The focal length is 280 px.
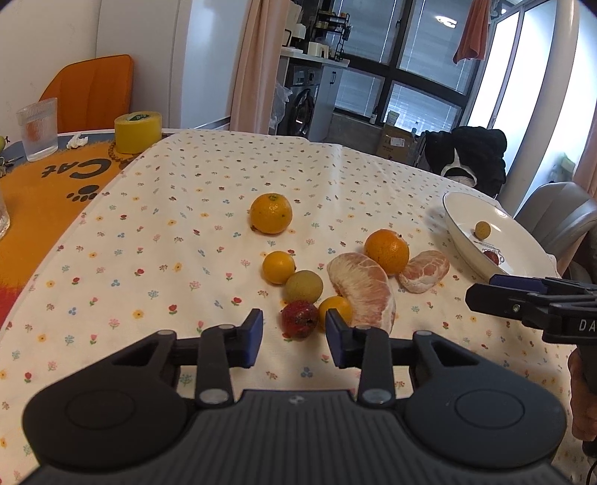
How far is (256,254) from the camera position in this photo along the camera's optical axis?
23.5 cm

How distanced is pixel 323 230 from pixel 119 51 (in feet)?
3.50

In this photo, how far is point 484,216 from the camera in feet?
1.20

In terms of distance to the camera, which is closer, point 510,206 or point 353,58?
point 510,206

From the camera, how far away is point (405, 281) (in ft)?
0.77

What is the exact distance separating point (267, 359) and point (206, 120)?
1.02m

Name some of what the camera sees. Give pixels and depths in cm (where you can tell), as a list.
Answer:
- ribbed glass (37, 129)
- yellow tape roll (137, 131): 34.0 cm
- orange chair (93, 91): 66.7 cm
- grey chair (556, 213)
- orange mat (41, 194)
- floral cloth (209, 209): 27.3 cm

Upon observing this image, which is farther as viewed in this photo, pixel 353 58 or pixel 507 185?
pixel 353 58

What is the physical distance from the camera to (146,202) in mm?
254

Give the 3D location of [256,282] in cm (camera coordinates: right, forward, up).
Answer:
(-3.0, 21.2, -2.5)

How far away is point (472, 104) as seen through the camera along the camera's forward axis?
6.250 ft

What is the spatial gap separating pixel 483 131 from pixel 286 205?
1304 millimetres

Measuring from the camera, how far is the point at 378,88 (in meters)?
2.37

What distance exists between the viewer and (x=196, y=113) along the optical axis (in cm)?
86.8

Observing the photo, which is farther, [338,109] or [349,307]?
[338,109]

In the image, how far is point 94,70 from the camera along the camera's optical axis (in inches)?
25.42

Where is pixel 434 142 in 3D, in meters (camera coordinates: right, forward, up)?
(0.634, 1.088, 0.489)

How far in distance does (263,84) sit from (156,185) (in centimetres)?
103.6
